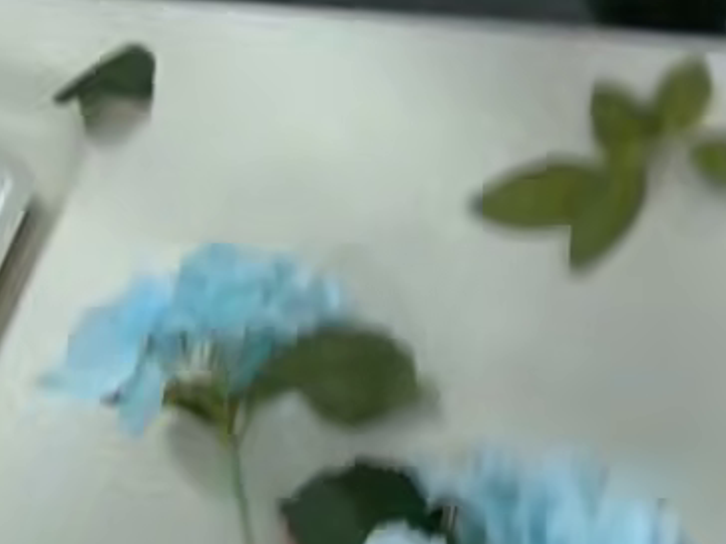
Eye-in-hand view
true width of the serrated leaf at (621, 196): 26 millimetres
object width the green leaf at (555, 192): 35 millimetres
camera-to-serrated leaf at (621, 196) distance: 397 millimetres
